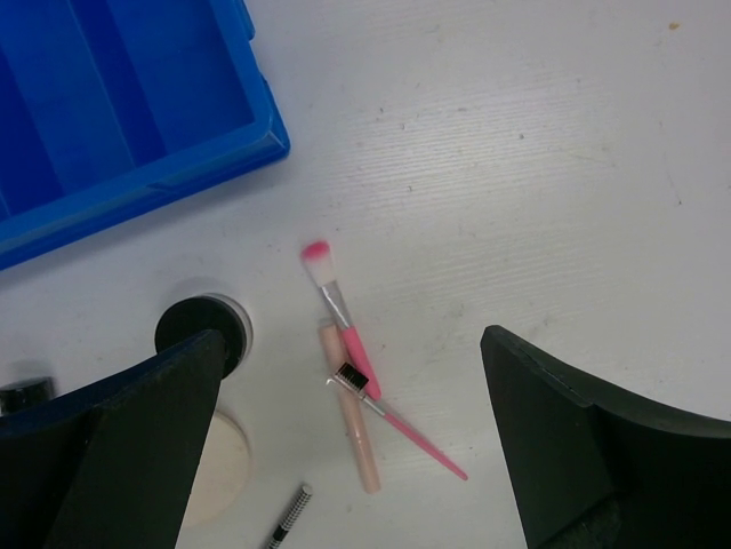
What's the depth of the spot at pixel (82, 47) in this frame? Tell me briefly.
Approximately 0.311 meters.
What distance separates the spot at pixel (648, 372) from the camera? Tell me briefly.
It's roughly 0.332 meters from the lens.
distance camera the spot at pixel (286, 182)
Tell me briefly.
Looks like 0.323 meters.
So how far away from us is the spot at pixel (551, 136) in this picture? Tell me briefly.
Around 0.318 meters.
